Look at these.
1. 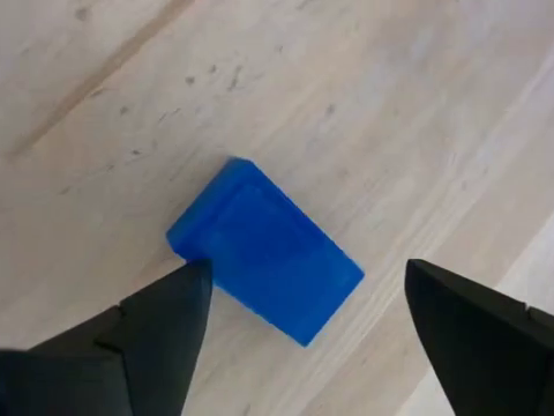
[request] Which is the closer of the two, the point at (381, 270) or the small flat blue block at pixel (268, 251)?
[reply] small flat blue block at pixel (268, 251)
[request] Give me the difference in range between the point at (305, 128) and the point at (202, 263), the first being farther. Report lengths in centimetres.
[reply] 2.8
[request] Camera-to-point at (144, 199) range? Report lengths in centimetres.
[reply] 11.5
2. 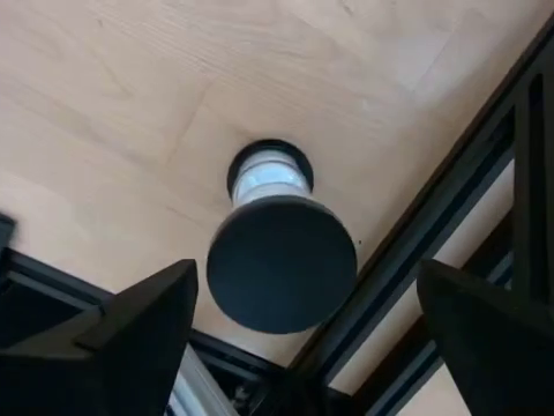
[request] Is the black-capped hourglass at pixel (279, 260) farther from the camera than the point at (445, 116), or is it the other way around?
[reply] point at (445, 116)
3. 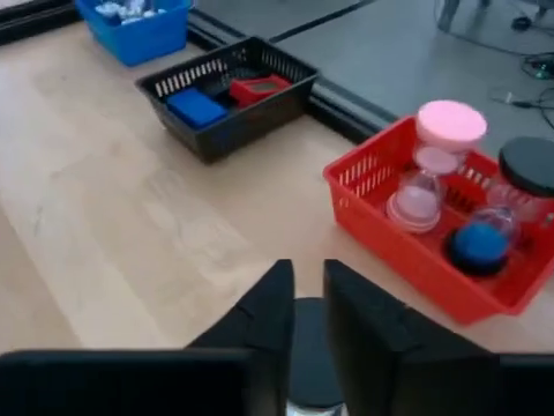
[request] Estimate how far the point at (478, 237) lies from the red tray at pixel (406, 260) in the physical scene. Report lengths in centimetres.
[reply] 5.6
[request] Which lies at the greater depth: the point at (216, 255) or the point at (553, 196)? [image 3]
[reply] point at (216, 255)
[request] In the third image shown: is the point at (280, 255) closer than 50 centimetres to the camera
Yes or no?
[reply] yes
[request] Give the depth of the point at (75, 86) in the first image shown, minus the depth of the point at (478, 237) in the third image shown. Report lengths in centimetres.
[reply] -17.0
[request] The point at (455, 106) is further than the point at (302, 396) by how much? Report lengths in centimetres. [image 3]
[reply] 11.3
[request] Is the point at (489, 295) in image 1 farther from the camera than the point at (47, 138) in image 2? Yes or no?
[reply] no
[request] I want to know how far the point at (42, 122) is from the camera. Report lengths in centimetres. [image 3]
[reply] 41.2
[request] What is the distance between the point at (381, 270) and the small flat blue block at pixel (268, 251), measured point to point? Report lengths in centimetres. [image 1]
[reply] 6.4
